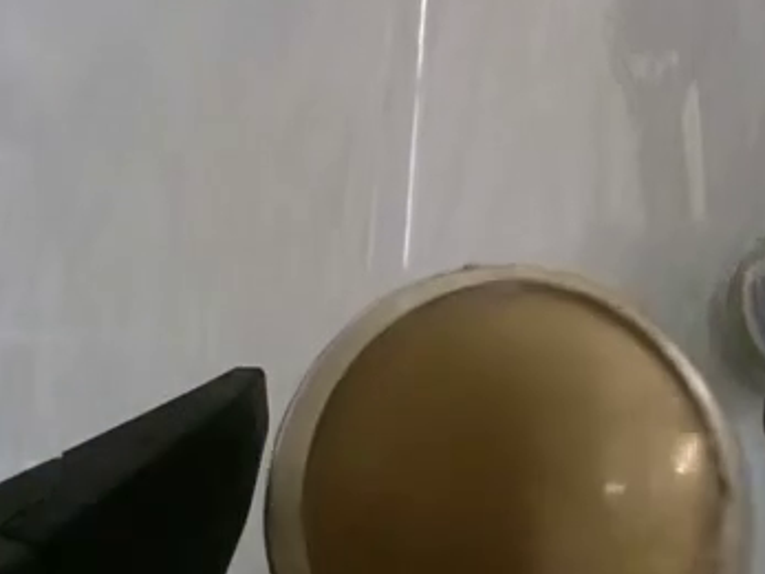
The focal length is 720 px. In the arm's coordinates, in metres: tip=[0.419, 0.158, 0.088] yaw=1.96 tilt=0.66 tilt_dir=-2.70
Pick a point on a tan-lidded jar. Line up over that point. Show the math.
Tan-lidded jar: pixel (505, 519)
Going straight down, the gripper lands at: (521, 396)
Offset right in the image ≈ -0.004 m
Offset up in the image ≈ -0.017 m
Image right, in the arm's axes = (cos(yaw), sin(yaw)) = (cos(1.96), sin(1.96)) = (-0.379, 0.925)
Image up, in the arm's axes = (-sin(yaw), cos(yaw)) = (-0.925, -0.379)
Move = offset right · image right + offset up · image up = -0.004 · (-0.379, 0.925) + (-0.017) · (-0.925, -0.379) = (0.017, 0.003) m
Target = tip + move = (0.419, 0.158) + (0.017, 0.003) = (0.436, 0.161) m
Length of the move = √(0.017² + 0.003²) = 0.017 m
Already lined up (within 0.02 m)? 0.017 < 0.02, so yes
